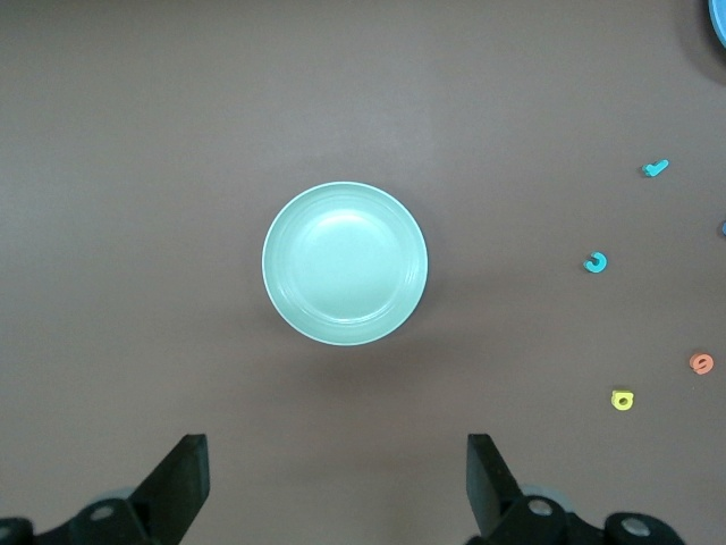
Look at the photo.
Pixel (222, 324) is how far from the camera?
about 22 inches
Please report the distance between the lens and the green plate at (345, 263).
about 21 inches
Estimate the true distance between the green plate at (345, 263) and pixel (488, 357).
about 9 inches
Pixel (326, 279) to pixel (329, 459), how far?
about 10 inches
